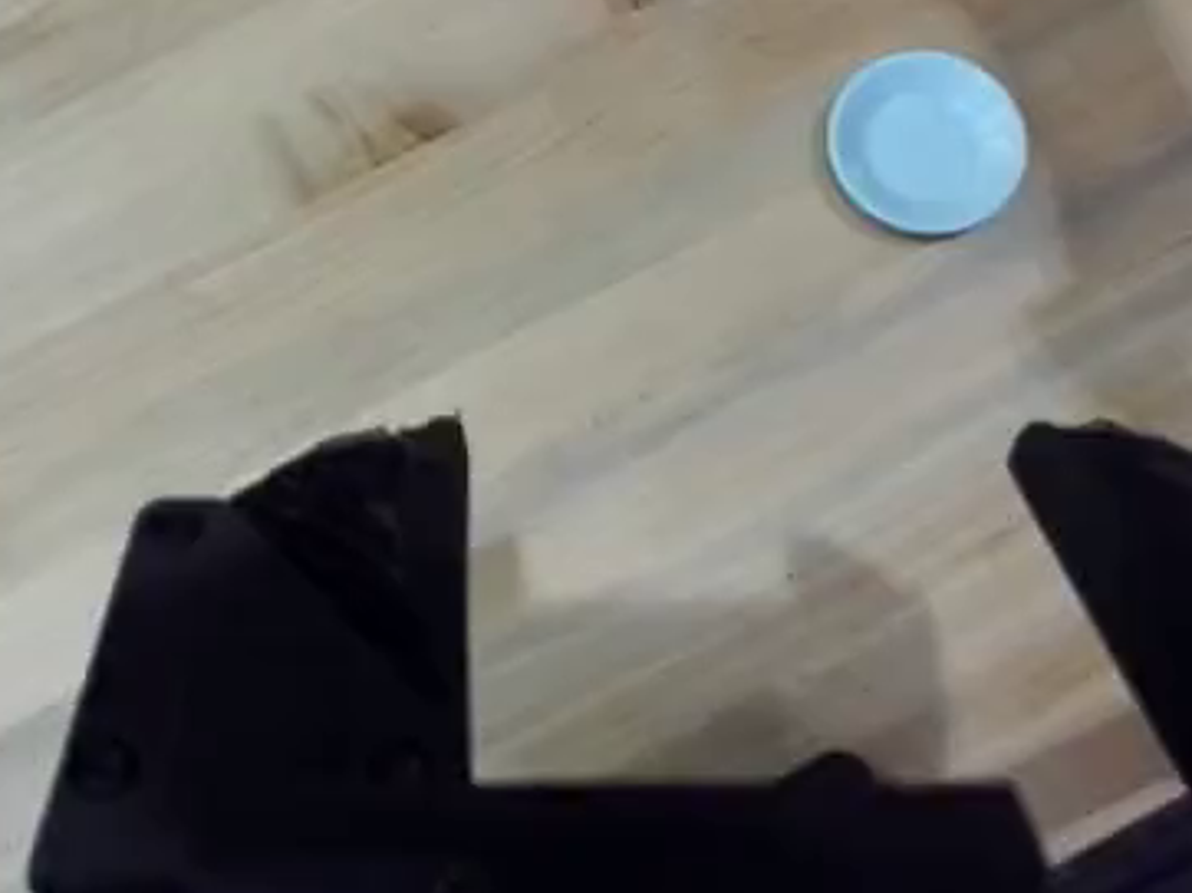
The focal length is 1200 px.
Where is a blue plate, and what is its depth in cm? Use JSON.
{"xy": [923, 130], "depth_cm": 49.4}
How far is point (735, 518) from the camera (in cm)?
46.7
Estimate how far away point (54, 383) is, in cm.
49.2
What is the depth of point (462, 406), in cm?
48.1
